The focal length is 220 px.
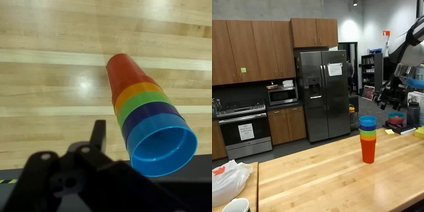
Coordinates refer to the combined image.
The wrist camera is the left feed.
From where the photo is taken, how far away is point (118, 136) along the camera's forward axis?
23.28 inches

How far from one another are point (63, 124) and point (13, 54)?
0.196m

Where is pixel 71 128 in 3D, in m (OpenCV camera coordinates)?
(-0.084, 0.057, 0.551)

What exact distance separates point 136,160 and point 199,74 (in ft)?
1.083

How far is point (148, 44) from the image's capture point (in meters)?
0.455

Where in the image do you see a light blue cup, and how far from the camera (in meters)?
(162, 147), 0.320 meters

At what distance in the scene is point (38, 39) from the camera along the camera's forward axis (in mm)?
419

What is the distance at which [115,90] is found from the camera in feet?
1.162

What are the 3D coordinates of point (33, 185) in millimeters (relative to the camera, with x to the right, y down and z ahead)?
(-29, 33, 91)

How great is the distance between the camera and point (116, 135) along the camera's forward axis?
0.588 meters

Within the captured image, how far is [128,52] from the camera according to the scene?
1.501 feet

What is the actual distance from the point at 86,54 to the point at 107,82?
8.0 cm

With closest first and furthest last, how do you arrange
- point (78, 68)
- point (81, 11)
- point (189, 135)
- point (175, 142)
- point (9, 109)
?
point (189, 135) → point (175, 142) → point (81, 11) → point (78, 68) → point (9, 109)

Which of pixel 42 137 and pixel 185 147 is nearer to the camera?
pixel 185 147

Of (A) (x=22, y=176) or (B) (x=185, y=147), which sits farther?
(B) (x=185, y=147)

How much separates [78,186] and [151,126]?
0.503 feet

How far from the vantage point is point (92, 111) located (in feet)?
1.745

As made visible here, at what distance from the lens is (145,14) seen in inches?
16.47
